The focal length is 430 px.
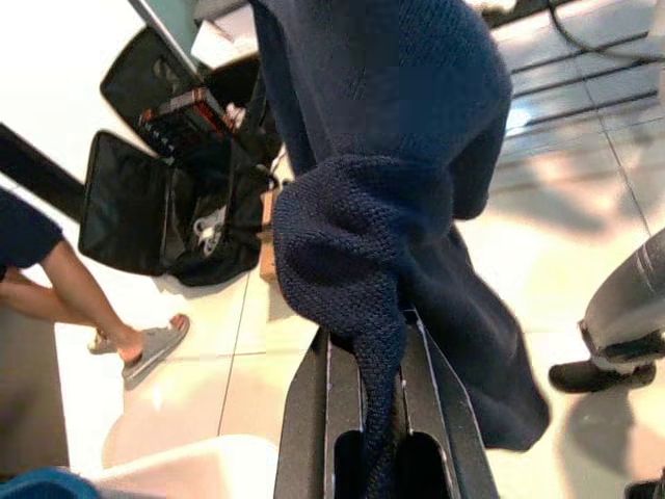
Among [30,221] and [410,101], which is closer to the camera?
[410,101]

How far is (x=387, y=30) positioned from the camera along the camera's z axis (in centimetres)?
8.7

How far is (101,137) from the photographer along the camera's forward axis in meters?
1.231

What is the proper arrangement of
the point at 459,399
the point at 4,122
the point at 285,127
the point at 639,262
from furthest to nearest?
the point at 4,122, the point at 639,262, the point at 285,127, the point at 459,399

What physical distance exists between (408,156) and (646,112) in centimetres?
134.1

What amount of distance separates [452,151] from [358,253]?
3.3cm

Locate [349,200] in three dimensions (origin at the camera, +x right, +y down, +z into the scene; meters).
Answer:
(0.003, -0.009, 0.082)

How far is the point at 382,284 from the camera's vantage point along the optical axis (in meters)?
0.079

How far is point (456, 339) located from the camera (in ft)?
0.373

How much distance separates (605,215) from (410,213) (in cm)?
112.3

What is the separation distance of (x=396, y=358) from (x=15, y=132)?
128.7 centimetres

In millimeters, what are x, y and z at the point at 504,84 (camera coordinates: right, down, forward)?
(38, -37, 95)

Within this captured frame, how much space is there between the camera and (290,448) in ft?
0.208

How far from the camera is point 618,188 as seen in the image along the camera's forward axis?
1.034 meters

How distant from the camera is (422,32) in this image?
0.086m

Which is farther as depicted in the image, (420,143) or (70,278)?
(70,278)

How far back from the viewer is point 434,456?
63mm

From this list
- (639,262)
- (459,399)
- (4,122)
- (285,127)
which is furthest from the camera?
(4,122)

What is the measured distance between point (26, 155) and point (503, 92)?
1.285m

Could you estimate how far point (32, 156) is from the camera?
1069 mm

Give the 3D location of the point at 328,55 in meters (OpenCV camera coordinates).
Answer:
(-0.002, -0.045, 0.098)

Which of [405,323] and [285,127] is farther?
[285,127]

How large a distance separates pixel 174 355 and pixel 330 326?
4.082 feet
